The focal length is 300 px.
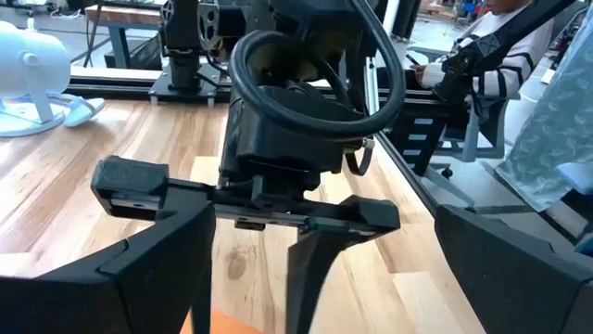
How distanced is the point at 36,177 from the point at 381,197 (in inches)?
18.91

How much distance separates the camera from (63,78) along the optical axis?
19.86 inches

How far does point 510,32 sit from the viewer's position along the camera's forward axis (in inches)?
26.50

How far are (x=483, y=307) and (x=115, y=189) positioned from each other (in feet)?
0.509

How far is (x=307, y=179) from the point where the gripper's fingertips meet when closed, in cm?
5.0

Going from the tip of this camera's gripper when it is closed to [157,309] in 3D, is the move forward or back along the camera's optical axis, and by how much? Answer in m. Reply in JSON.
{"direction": "back", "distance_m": 0.037}

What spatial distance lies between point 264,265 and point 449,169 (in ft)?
7.970

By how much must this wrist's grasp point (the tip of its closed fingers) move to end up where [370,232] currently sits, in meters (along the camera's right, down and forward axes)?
(0.036, 0.021, 0.083)

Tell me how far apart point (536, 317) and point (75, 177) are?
19.70 inches

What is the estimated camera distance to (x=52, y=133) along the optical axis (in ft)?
1.641

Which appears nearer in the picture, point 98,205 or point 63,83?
point 98,205

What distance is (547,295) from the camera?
65 millimetres

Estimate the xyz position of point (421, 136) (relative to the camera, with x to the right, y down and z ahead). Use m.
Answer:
(0.320, -0.085, 0.783)

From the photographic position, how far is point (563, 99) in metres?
2.019

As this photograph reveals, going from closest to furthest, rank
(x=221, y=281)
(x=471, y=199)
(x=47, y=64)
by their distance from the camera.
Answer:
(x=221, y=281) < (x=47, y=64) < (x=471, y=199)

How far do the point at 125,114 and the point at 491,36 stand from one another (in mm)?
813

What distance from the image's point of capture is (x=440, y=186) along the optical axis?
7.433 ft

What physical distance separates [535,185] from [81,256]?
2.809 m

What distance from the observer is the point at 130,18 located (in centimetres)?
145.3

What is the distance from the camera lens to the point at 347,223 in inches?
7.20

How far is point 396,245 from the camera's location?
36.4 centimetres

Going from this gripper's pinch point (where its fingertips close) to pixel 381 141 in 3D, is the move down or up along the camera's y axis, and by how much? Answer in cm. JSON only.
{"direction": "up", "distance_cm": 7.4}

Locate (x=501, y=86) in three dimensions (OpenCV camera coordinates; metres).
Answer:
(0.813, -0.330, 1.190)

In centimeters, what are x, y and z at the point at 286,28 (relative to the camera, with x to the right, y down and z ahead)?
(-0.6, -7.4, 15.8)

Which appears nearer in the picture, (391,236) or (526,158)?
(391,236)

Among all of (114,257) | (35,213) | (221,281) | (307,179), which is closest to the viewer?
(114,257)

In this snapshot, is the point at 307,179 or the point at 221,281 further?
the point at 221,281
